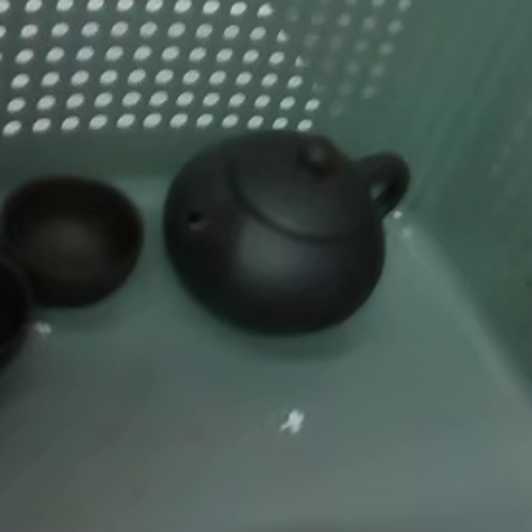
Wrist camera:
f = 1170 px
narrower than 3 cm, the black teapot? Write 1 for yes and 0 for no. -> 0
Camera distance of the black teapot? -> 39.5 cm, roughly.
